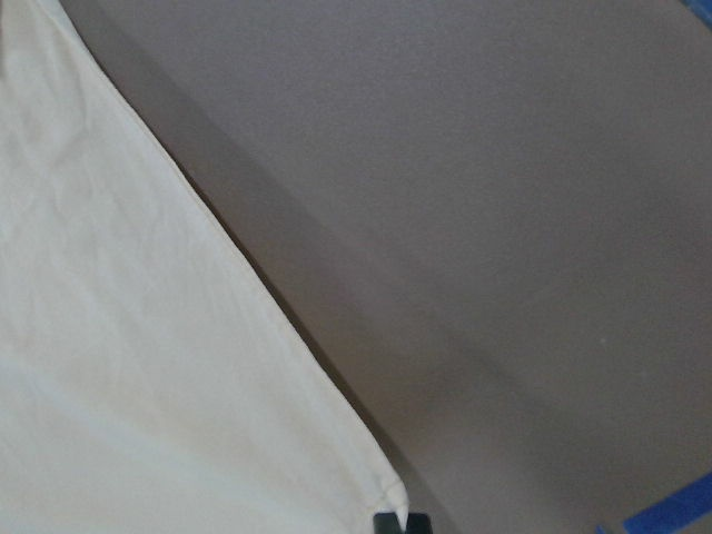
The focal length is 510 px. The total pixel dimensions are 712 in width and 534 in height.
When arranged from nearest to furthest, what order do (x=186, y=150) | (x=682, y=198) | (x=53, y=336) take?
(x=682, y=198)
(x=186, y=150)
(x=53, y=336)

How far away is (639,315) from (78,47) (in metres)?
0.258

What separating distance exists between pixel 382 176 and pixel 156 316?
116 mm

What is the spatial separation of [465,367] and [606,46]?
0.388 ft

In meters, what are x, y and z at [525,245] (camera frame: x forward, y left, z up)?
(0.178, -0.058, 0.007)

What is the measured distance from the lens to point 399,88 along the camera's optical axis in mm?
191

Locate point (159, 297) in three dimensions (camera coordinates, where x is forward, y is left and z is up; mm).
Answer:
(223, 86, -14)

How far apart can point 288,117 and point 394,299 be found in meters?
0.084

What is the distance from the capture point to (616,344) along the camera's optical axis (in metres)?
0.169

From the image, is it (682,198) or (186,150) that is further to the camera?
(186,150)

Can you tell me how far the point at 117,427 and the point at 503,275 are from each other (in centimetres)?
17.9

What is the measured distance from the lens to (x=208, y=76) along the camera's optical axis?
0.707 feet

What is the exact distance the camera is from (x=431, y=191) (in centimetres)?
18.8

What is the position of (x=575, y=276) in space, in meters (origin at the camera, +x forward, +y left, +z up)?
(0.173, -0.073, -0.004)

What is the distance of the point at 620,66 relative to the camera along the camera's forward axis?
0.168 meters

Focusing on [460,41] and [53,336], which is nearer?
[460,41]

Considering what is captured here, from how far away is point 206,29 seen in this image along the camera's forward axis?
216 mm

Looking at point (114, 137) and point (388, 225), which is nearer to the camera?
point (388, 225)

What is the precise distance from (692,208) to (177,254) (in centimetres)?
19.2

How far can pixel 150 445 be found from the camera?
0.223m

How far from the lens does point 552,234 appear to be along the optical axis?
0.175 metres

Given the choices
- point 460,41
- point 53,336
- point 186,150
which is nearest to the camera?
point 460,41

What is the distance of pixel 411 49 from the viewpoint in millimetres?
189
